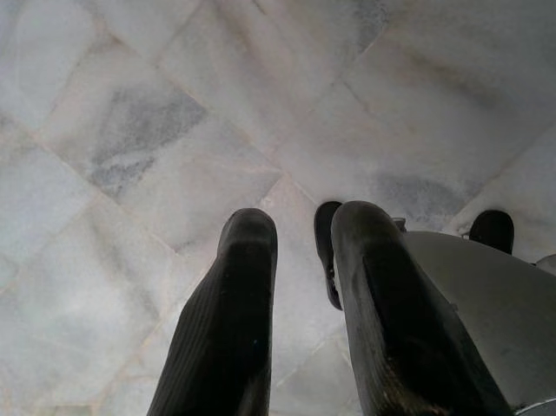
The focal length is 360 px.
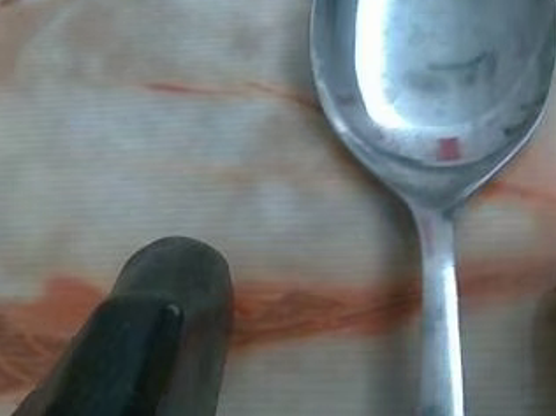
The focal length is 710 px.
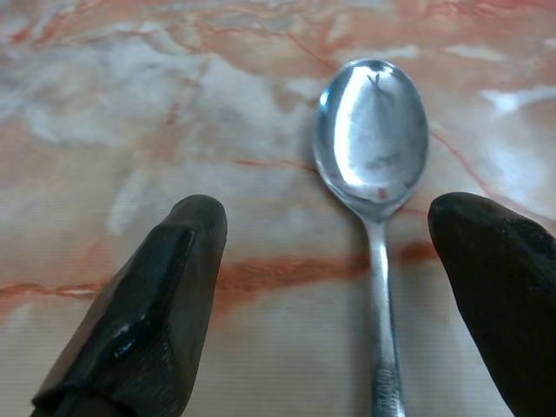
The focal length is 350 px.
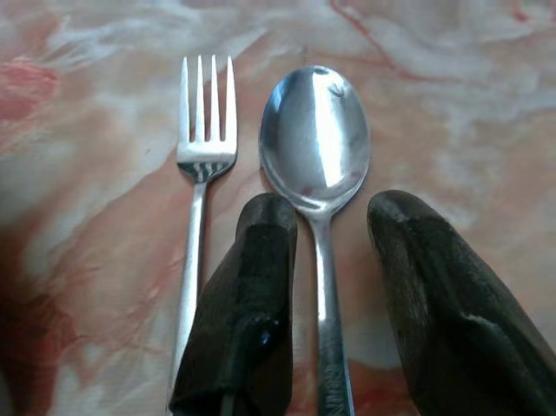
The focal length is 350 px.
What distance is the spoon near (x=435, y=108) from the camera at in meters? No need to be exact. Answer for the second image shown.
0.12
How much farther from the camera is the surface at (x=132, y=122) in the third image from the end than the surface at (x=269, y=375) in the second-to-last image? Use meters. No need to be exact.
0.03
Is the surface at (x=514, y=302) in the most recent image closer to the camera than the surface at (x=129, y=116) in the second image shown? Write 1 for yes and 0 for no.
1
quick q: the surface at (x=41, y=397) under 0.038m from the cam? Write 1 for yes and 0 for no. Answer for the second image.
0
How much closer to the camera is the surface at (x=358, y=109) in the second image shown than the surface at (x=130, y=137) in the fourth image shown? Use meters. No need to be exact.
0.02
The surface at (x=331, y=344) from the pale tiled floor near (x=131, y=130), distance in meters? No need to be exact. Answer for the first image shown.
0.53
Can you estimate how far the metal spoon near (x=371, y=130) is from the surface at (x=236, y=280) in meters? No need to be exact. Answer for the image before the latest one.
0.07
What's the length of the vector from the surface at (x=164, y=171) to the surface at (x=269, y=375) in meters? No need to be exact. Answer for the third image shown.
0.09
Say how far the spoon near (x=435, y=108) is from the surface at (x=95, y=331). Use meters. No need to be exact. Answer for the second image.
0.07
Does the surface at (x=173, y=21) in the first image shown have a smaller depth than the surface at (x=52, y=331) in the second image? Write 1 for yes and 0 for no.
0
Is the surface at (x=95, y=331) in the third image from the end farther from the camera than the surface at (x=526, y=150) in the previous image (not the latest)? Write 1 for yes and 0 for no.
0
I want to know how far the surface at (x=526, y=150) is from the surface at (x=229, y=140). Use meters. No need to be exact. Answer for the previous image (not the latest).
0.11
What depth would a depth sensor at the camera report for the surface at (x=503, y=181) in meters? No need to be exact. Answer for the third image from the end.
0.11
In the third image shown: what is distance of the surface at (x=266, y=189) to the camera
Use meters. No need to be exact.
0.13
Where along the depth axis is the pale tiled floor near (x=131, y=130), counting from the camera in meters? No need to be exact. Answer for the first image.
0.64
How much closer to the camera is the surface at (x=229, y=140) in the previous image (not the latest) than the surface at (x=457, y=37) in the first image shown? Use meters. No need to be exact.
0.46
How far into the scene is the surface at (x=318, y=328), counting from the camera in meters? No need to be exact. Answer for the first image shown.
0.64
